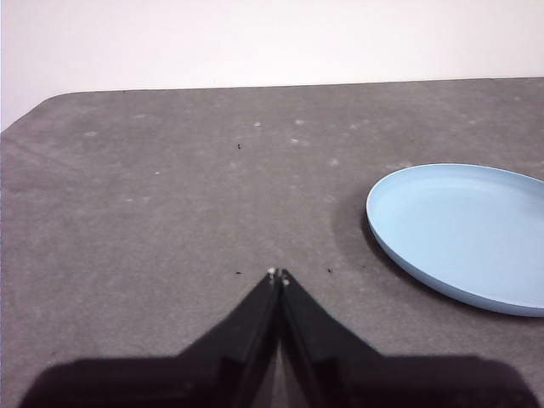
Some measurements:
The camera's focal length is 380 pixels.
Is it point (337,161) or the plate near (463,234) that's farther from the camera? Point (337,161).
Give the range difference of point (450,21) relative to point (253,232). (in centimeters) 36.8 cm.
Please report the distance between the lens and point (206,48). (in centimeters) 71.1 cm.
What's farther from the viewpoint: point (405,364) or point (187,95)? Point (187,95).
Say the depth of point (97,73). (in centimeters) 71.6 cm.
